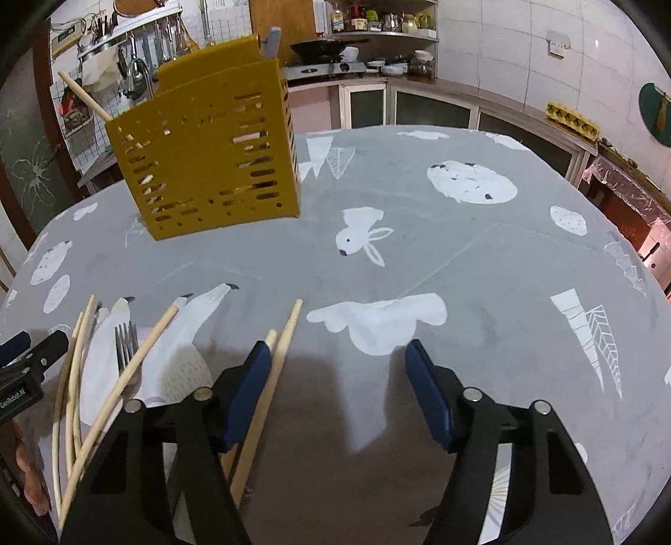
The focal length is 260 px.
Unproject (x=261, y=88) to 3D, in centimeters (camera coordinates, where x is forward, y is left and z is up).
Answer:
(13.1, 4.9, 12.2)

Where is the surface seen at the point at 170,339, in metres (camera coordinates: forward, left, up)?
(0.132, 0.102, -0.039)

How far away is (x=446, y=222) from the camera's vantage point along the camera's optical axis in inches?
7.48

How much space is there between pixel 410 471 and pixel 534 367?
0.088 metres

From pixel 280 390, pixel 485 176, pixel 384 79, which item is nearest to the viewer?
pixel 280 390

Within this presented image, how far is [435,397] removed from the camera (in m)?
0.077

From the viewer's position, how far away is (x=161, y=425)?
0.190 feet

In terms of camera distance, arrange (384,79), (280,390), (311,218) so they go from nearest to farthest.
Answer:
1. (280,390)
2. (311,218)
3. (384,79)

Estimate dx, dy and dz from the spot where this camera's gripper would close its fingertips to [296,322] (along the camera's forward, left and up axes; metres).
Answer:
(0.009, 0.023, 0.011)

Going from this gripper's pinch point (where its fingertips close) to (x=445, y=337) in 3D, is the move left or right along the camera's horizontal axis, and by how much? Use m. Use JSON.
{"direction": "right", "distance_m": 0.057}

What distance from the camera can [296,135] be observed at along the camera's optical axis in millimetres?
321

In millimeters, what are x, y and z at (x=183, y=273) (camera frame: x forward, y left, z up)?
(169, 114, 1)

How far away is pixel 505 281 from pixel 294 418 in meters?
0.152

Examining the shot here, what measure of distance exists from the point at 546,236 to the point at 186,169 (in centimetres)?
31.1

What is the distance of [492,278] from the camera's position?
150 millimetres

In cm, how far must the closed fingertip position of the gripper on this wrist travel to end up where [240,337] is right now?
5.5

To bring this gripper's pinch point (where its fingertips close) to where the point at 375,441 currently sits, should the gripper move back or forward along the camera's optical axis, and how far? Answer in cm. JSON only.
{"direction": "back", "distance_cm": 3.4}

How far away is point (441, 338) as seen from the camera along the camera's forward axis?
0.127 m

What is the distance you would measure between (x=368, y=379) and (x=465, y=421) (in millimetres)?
58

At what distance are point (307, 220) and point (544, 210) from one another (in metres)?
0.248

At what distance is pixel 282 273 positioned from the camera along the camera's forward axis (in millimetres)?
163

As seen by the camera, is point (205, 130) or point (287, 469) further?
point (205, 130)

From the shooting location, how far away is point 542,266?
0.506 feet

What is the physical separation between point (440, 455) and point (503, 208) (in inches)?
8.50

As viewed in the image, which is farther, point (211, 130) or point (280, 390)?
point (211, 130)

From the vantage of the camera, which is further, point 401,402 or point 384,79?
point 384,79

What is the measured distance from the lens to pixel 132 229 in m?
0.218
